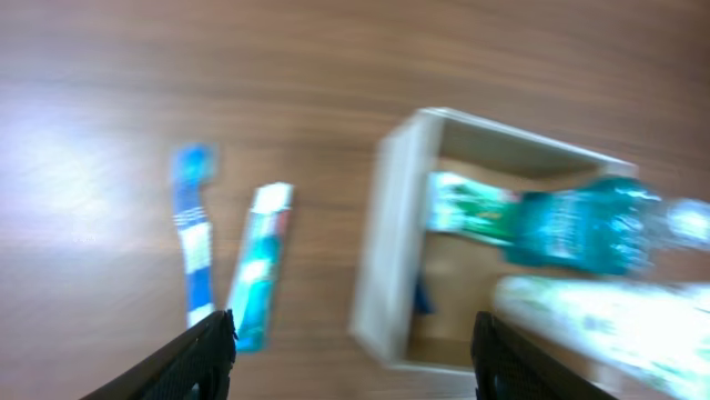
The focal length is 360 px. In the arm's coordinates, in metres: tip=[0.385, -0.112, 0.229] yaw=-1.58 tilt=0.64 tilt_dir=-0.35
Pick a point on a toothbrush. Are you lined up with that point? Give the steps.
Toothbrush: at (194, 238)
Spot straight below the gripper: (287, 274)
Offset right in the image ≈ -0.081 m
Offset up in the image ≈ 0.031 m
Image right, in the arm's axes = (cos(yaw), sin(yaw)) = (cos(-1.58), sin(-1.58)) = (-0.009, -1.000)
Image up, in the arm's axes = (-sin(yaw), cos(yaw)) = (1.000, -0.009)
Move = offset right × image right + offset up × image up = -0.081 × (-0.009, -1.000) + 0.031 × (1.000, -0.009) = (0.032, 0.081) m
Target = tip + move = (0.385, -0.112) + (0.032, 0.081) = (0.417, -0.031) m
Distance to move = √(0.032² + 0.081²) = 0.087 m
Lined up (within 0.02 m)? 0.087 ≥ 0.02, so no
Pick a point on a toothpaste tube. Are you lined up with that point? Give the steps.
Toothpaste tube: at (261, 267)
Spot straight below the gripper: (287, 274)
Offset right in the image ≈ -0.024 m
Offset up in the image ≈ 0.007 m
Image right, in the arm's axes = (cos(yaw), sin(yaw)) = (cos(-1.58), sin(-1.58)) = (-0.009, -1.000)
Image up, in the arm's axes = (-sin(yaw), cos(yaw)) = (1.000, -0.009)
Move = offset right × image right + offset up × image up = -0.024 × (-0.009, -1.000) + 0.007 × (1.000, -0.009) = (0.007, 0.024) m
Target = tip + move = (0.385, -0.112) + (0.007, 0.024) = (0.392, -0.088) m
Distance to move = √(0.007² + 0.024²) = 0.025 m
Lined up (within 0.02 m)? 0.025 ≥ 0.02, so no
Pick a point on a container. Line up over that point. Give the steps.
Container: at (388, 245)
Spot straight below the gripper: (287, 274)
Offset right in the image ≈ 0.070 m
Offset up in the image ≈ 0.027 m
Image right, in the arm's axes = (cos(yaw), sin(yaw)) = (cos(-1.58), sin(-1.58)) = (-0.009, -1.000)
Image up, in the arm's axes = (-sin(yaw), cos(yaw)) = (1.000, -0.009)
Move = offset right × image right + offset up × image up = 0.070 × (-0.009, -1.000) + 0.027 × (1.000, -0.009) = (0.026, -0.070) m
Target = tip + move = (0.385, -0.112) + (0.026, -0.070) = (0.411, -0.182) m
Distance to move = √(0.026² + (-0.070)²) = 0.075 m
Lined up before the move (within 0.02 m)? 0.075 ≥ 0.02, so no
